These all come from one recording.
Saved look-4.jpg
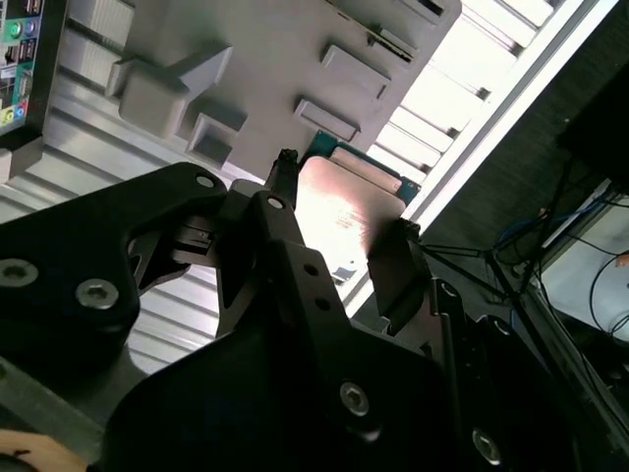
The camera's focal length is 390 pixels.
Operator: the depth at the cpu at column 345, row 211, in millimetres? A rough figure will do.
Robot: Approximately 146 mm.
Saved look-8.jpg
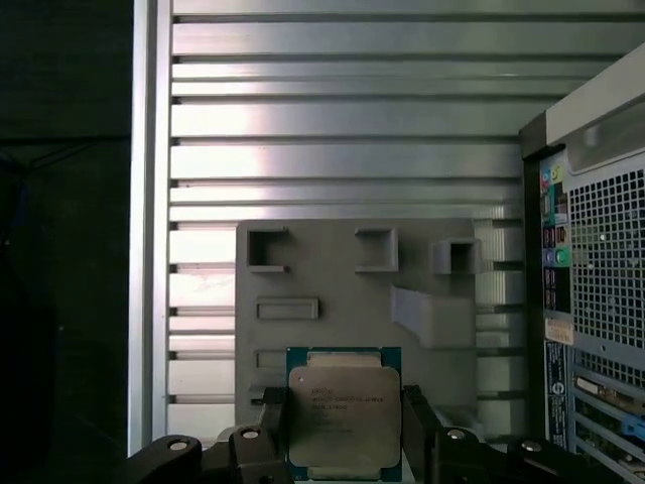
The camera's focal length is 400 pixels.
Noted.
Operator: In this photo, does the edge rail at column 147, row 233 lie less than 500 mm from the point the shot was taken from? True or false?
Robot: True.
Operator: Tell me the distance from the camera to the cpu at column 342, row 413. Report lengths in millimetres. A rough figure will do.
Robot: Approximately 151 mm.
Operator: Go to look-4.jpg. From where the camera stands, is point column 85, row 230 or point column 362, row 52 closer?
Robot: Point column 85, row 230.
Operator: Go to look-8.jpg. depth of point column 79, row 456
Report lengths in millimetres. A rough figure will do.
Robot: Approximately 1185 mm.
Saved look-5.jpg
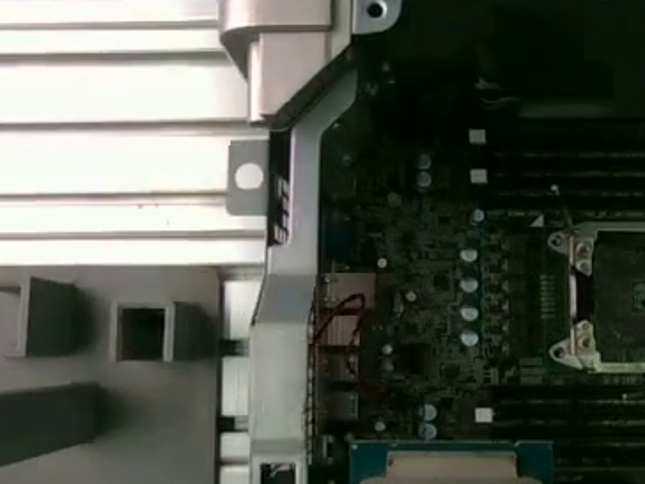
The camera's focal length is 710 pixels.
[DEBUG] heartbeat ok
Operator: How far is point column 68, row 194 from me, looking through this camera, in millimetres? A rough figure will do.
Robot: Approximately 403 mm.
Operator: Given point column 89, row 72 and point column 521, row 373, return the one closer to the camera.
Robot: Point column 521, row 373.
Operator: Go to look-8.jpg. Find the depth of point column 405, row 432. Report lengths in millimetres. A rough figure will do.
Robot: Approximately 142 mm.
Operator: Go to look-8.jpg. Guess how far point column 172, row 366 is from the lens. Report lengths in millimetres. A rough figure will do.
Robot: Approximately 366 mm.
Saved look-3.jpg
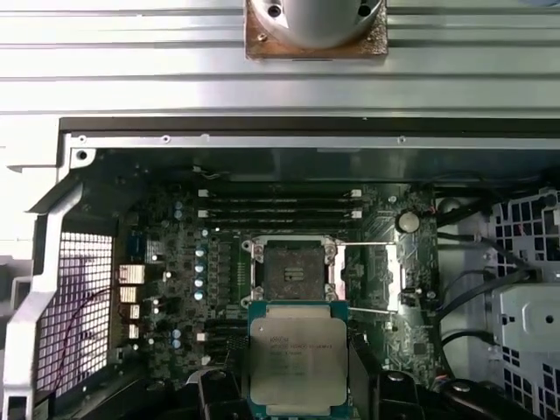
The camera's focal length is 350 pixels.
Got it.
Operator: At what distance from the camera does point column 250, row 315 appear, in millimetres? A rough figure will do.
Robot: Approximately 155 mm.
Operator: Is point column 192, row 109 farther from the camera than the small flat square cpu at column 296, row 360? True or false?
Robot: True.
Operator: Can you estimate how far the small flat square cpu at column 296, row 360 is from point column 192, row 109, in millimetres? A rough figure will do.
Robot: Approximately 308 mm.
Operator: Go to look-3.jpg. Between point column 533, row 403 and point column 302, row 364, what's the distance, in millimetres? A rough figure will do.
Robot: Approximately 272 mm.
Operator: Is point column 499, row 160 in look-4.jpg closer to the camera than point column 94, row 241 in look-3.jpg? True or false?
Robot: False.
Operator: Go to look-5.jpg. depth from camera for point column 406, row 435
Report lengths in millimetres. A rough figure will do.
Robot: Approximately 338 mm.
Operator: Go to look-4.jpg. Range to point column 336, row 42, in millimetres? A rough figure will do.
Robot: Approximately 306 mm.
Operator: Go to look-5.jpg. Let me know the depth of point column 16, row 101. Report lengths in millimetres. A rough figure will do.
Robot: Approximately 414 mm.
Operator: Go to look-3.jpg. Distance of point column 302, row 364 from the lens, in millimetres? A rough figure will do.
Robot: Approximately 151 mm.
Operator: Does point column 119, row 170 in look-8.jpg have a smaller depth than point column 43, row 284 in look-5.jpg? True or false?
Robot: False.
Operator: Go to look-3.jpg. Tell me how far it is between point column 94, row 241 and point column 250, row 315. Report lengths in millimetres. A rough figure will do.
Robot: Approximately 180 mm.
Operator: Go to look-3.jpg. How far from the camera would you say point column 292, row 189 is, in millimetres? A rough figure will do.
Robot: Approximately 348 mm.
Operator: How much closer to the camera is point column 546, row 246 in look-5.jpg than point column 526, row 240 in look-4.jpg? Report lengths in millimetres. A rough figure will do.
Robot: 944 mm.
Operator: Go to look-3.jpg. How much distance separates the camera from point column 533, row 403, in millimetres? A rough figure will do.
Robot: Approximately 296 mm.
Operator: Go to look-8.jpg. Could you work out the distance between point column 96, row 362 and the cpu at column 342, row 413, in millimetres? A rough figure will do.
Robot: Approximately 1292 mm.
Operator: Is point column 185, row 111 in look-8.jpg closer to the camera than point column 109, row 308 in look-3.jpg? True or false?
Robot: False.
